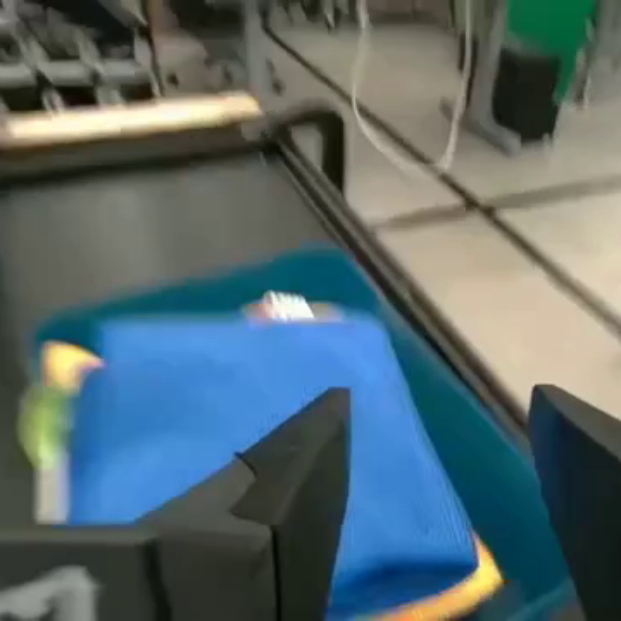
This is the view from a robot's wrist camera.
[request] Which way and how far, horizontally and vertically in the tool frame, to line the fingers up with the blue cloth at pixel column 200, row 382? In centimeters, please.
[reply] Left 8.7 centimeters; down 5.3 centimeters.
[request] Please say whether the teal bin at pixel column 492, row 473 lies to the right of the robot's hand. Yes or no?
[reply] Yes.
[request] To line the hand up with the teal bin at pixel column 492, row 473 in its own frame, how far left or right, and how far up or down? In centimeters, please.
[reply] Right 3.9 centimeters; down 10.7 centimeters.
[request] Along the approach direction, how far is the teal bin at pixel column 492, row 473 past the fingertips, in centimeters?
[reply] About 12.5 centimeters.
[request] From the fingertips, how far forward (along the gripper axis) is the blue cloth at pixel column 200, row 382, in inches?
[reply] About 4.4 inches.
